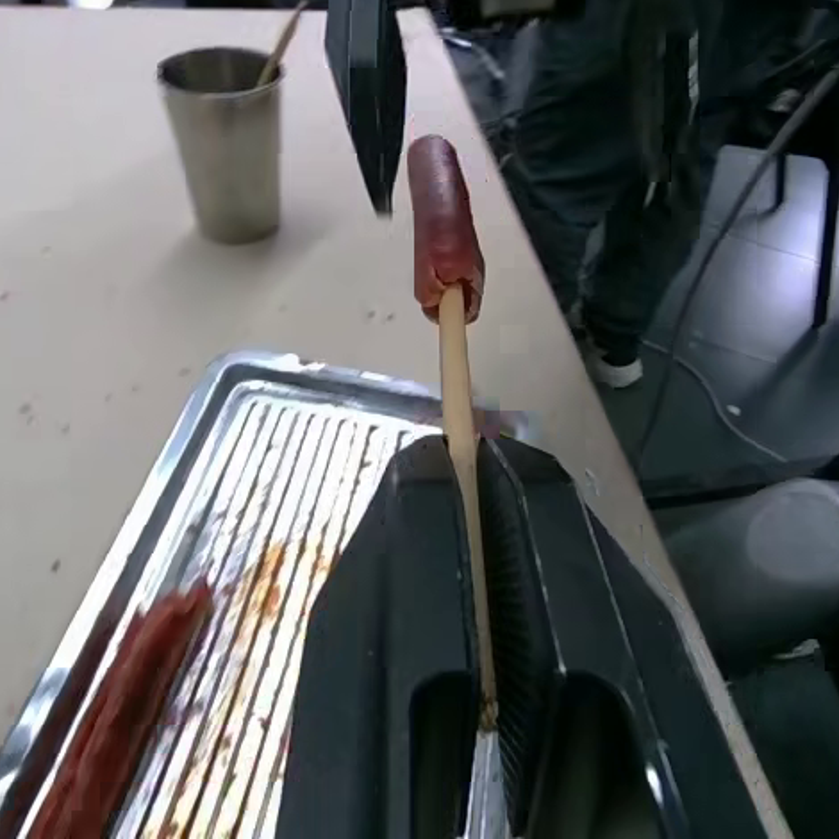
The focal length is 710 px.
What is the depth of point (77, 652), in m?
0.213
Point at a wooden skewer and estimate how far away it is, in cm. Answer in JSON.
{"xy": [459, 402], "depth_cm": 10.5}
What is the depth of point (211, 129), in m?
0.343
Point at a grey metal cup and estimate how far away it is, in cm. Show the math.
Position in the image: (225, 143)
Opposite edges: (220, 47), (220, 241)
Apparent size = 241 − 47 = 194 px
Real size ≈ 9.9 cm
Depth = focal length × real size ÷ apparent size = 710 × 9.9 ÷ 194 = 36.2 cm
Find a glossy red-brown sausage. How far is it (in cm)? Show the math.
Position in the image: (447, 224)
Opposite edges: (414, 230), (473, 227)
Apparent size = √((473 − 414)² + (230 − 227)²) = 59 px
Real size ≈ 1.1 cm
Depth = focal length × real size ÷ apparent size = 710 × 1.1 ÷ 59 = 13.2 cm
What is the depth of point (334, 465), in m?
0.276
